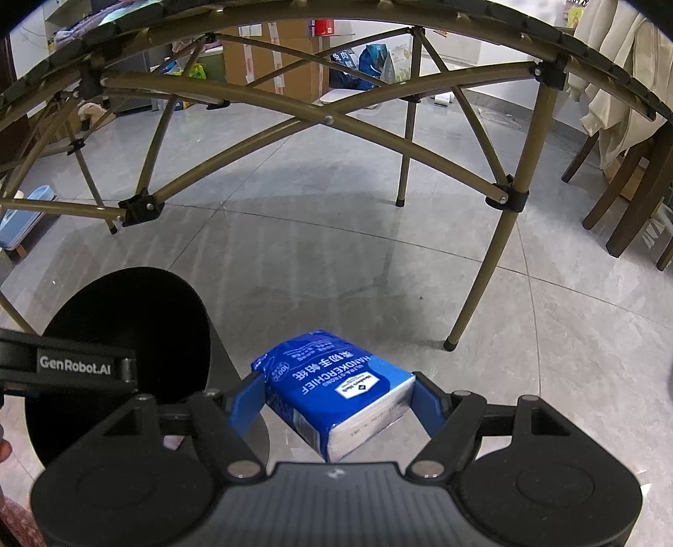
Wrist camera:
Is the spot at pixel (381,286) nearer than 100cm to the camera or not? Answer in JSON.
Answer:
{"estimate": true}
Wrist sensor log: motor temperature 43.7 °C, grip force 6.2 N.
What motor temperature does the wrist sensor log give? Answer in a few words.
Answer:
43.7 °C
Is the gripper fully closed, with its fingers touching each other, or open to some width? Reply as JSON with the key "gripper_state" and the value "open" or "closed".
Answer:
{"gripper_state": "open"}
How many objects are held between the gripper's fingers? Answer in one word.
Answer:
One
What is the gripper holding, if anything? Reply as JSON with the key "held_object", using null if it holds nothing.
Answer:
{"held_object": "blue and white pack of handkerchief tissues"}
Which is more close to camera, the grey tiled floor at pixel (337,236) or the blue handkerchief tissue pack at pixel (332,387)? Answer in JSON.
Answer:
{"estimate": "blue handkerchief tissue pack"}
